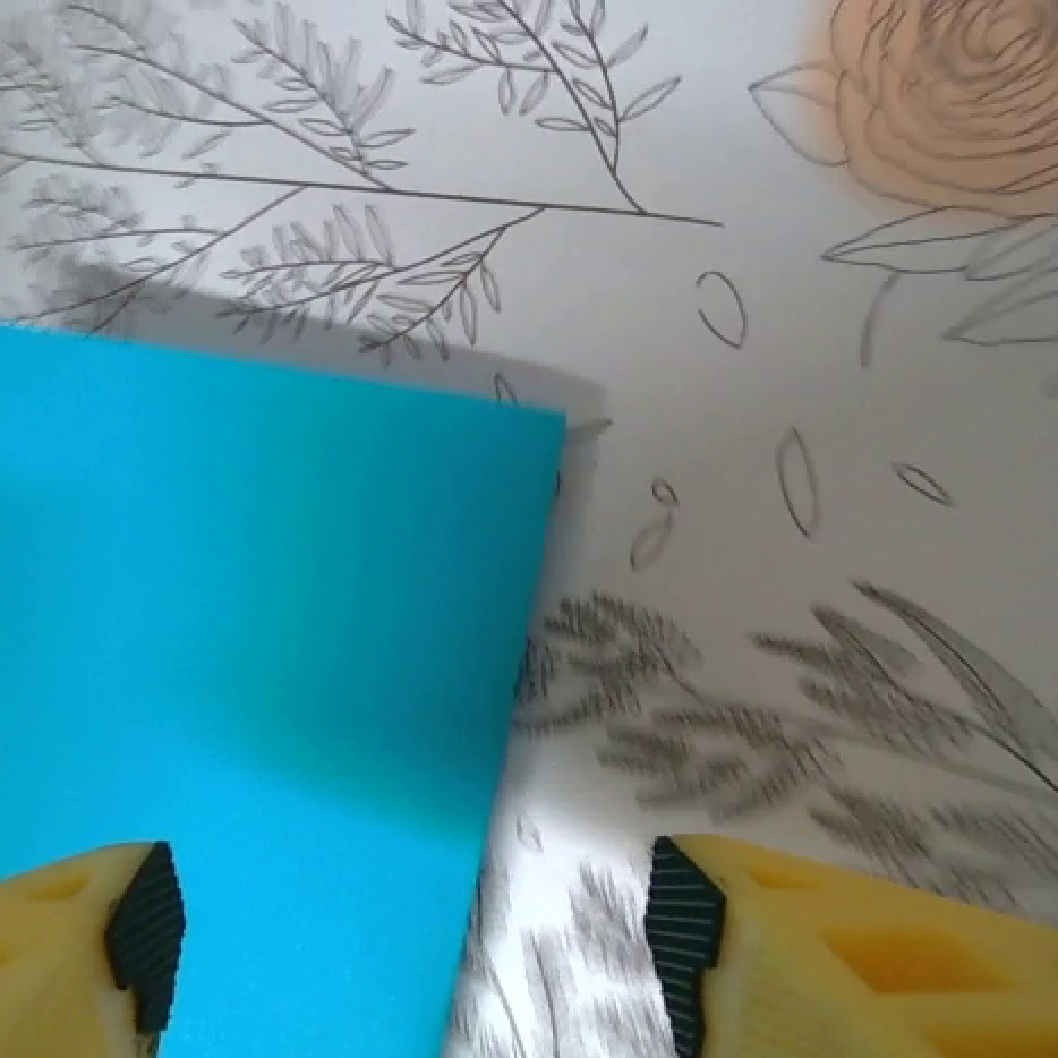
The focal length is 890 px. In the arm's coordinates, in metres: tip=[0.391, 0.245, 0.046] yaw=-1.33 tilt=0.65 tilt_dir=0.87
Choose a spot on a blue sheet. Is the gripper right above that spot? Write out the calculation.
Blue sheet: pixel (225, 606)
Going straight down, the gripper lands at: (510, 812)
Gap right in the picture ≈ -0.040 m
Gap up in the picture ≈ 0.029 m
Picture right, in the arm's axes = (cos(yaw), sin(yaw)) = (cos(-1.33), sin(-1.33)) = (0.238, -0.971)
Picture up, in the arm's axes = (-sin(yaw), cos(yaw)) = (0.971, 0.238)
Move = gap right × picture right + gap up × picture up = -0.040 × (0.238, -0.971) + 0.029 × (0.971, 0.238) = (0.019, 0.046) m
New position = tip + move = (0.391, 0.245) + (0.019, 0.046) = (0.410, 0.291) m
Length of the move = √(0.019² + 0.046²) = 0.050 m
Lined up (within 0.02 m)? 0.050 ≥ 0.02, so no
